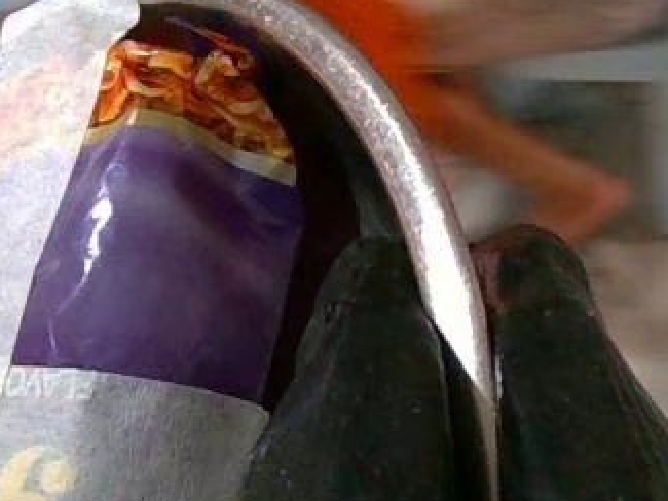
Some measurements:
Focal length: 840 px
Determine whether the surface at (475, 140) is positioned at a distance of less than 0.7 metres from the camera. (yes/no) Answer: No
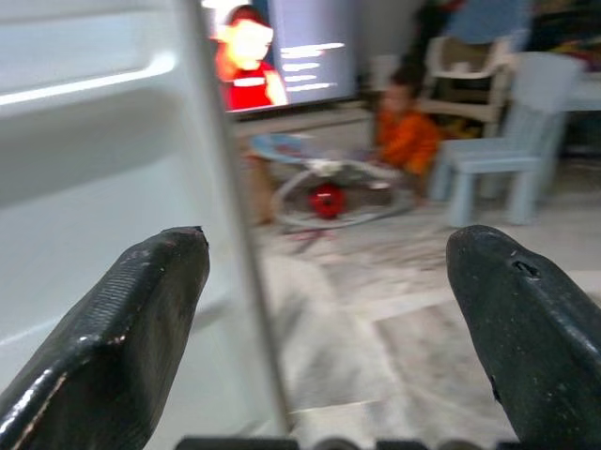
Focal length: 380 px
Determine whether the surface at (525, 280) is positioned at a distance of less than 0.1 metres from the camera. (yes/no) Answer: Yes
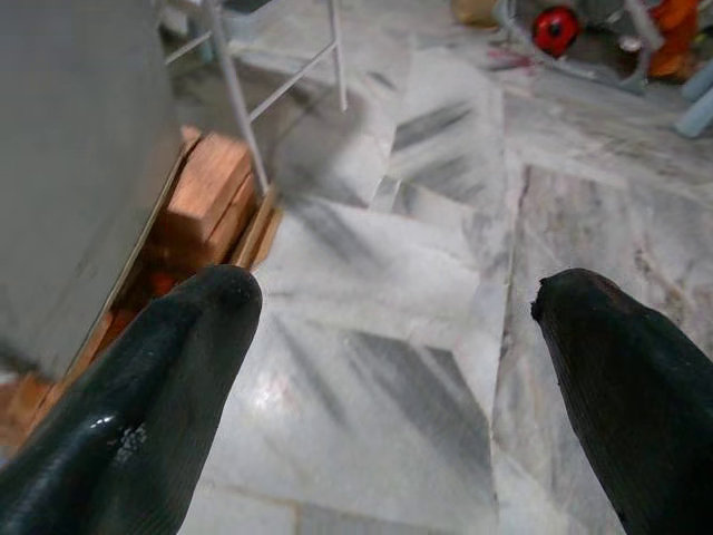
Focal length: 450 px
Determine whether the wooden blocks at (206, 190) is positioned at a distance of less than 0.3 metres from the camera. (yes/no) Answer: No
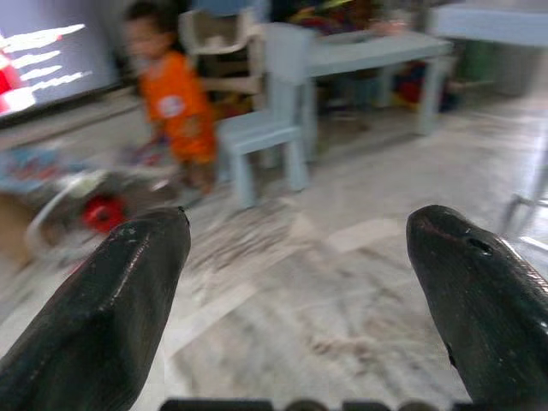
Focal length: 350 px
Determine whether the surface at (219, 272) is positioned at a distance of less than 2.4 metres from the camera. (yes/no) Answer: Yes
